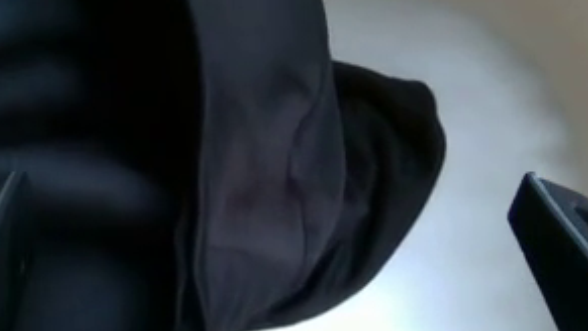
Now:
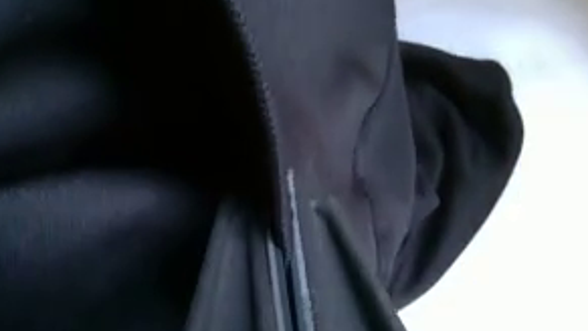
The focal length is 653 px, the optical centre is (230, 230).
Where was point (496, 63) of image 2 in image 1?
[421, 83]
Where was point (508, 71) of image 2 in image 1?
[432, 91]
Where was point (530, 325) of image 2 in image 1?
[454, 321]
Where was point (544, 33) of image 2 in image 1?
[464, 60]
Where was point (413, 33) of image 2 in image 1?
[350, 56]
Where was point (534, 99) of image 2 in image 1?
[456, 118]
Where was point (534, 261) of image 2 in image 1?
[457, 263]
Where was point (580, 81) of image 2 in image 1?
[495, 103]
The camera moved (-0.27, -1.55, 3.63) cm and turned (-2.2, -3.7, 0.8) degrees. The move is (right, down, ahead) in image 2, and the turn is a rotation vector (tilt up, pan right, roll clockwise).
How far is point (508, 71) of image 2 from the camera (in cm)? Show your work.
In image 1: (432, 91)
Lens distortion: small
Without the rotation = (432, 91) rotated by (2.2, 3.7, -0.8) degrees = (479, 58)
Parallax in x = 479 - 508 = -29 px
Pixels from centre = 479 - 230 = 249 px
Depth = (focal length * move right - pixels from centre * move ahead) / parallax = (653 * (-0.27) - 249 * 3.63) / (-29) = (-176.31 - 903.87) / (-29) = -1080.18 / (-29) = 37.2 cm
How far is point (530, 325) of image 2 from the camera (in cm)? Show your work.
In image 1: (454, 321)
Lens distortion: small
Without the rotation = (454, 321) rotated by (2.2, 3.7, -0.8) degrees = (502, 294)
Parallax in y = 294 - 325 = -31 px
Pixels from centre = 294 - 230 = 64 px
Depth = (focal length * move down - pixels from centre * move ahead) / parallax = (653 * (-1.55) - 64 * 3.63) / (-31) = (-1012.15 - 232.32) / (-31) = -1244.47 / (-31) = 40.1 cm
